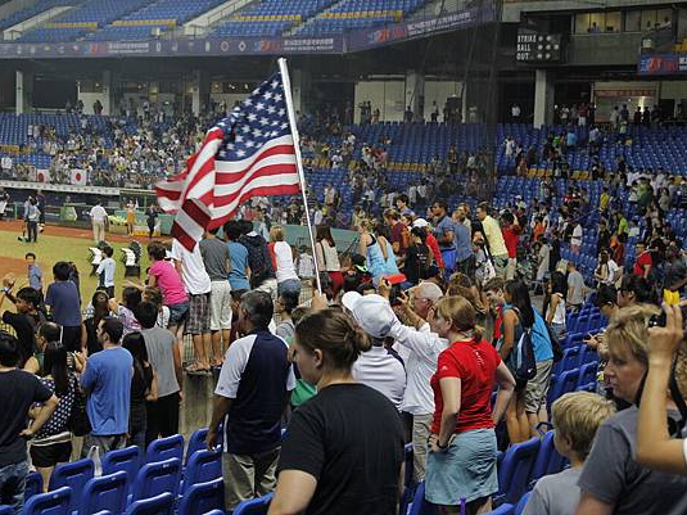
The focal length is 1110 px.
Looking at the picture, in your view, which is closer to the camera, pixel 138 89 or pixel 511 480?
pixel 511 480

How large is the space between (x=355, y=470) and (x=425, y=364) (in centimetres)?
291

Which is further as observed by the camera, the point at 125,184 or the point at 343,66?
the point at 125,184

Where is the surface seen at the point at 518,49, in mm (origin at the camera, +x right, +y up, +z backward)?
(5538, 6597, -35273)

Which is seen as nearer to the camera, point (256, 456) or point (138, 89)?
point (256, 456)

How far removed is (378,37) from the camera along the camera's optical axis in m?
27.0

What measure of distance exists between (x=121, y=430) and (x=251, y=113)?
231 cm

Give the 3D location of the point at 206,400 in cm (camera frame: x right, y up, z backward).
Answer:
(-129, -134, -1049)

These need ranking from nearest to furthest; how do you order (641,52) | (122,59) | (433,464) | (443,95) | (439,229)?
(433,464) < (439,229) < (443,95) < (641,52) < (122,59)

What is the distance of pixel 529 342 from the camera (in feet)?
26.2

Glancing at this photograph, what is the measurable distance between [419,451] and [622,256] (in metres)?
13.8

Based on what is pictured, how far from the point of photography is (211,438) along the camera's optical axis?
5.99 metres

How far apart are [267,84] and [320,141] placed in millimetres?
18191

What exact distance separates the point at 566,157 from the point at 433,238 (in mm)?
19270

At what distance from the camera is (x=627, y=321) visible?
3.45m

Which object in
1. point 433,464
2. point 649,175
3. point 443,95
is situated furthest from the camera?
point 649,175

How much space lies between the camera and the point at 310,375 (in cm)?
385

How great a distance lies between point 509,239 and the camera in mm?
16812

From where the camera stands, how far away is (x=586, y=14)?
1394 inches

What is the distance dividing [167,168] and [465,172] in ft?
64.4

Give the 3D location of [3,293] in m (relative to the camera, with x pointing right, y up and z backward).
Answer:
(-3.93, -0.42, -12.94)

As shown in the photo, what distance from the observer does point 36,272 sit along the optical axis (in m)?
17.2

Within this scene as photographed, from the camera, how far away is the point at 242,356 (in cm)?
579
